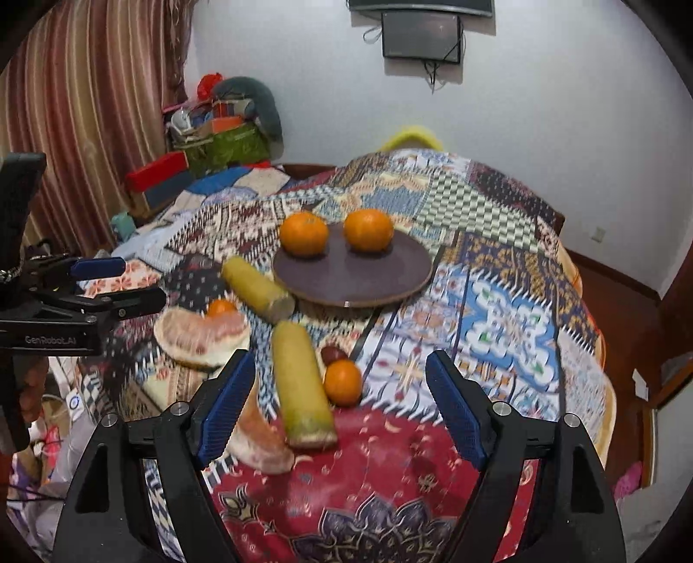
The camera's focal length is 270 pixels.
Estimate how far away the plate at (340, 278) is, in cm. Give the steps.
Actual size ≈ 18.9 cm
Edge pixels: (274, 260), (432, 272)
Apparent size = √((432 − 274)² + (272 − 260)²) = 158 px
Distance from the camera = focal length × actual size / apparent size = 270 × 18.9 / 158 = 32.3 cm
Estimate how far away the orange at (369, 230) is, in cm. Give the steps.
Actual size ≈ 6.4 cm
Edge pixels: (344, 230), (393, 230)
Apparent size = 393 − 344 = 49 px
Distance from the camera = focal length × actual size / apparent size = 270 × 6.4 / 49 = 35.3 cm
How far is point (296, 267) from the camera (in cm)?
32.6
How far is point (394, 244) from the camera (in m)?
0.35
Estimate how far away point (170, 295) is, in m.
0.29
